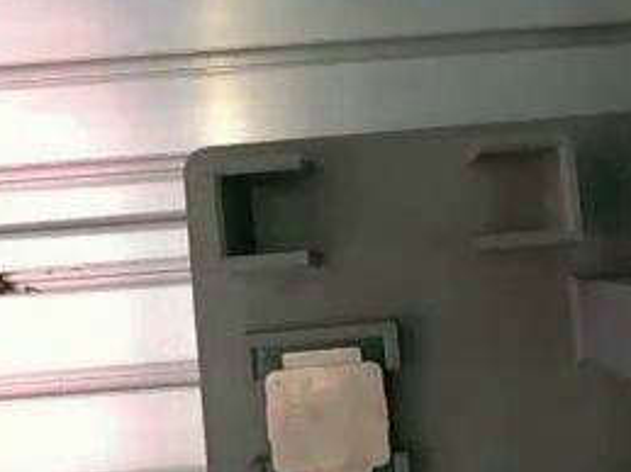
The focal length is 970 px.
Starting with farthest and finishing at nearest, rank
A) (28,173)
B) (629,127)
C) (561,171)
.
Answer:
(28,173) → (629,127) → (561,171)

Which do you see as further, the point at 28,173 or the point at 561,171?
the point at 28,173

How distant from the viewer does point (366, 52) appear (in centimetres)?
36.9

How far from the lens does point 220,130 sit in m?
0.372

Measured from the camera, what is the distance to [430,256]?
36.0 centimetres

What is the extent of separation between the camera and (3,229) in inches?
14.93

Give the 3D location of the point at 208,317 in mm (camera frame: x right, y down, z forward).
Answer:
(-39, 30, 366)

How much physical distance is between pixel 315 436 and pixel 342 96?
127mm

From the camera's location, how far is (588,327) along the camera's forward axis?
342 millimetres

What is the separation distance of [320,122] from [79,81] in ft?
0.308

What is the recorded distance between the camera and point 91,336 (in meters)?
0.375

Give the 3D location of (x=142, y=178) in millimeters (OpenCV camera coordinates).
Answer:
(-65, -22, 374)

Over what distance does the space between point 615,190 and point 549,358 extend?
68 mm

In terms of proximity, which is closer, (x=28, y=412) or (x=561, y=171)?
(x=561, y=171)

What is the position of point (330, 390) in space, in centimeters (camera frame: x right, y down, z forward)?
(0.6, 5.5, 34.9)

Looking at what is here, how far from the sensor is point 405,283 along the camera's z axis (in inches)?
14.20

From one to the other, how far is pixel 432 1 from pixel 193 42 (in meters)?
0.093

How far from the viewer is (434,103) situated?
0.366 metres

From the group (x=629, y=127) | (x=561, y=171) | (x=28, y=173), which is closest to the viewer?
(x=561, y=171)

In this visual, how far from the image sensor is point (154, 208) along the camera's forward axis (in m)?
0.374

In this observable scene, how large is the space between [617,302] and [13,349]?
22.5 centimetres

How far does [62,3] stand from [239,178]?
0.335 feet
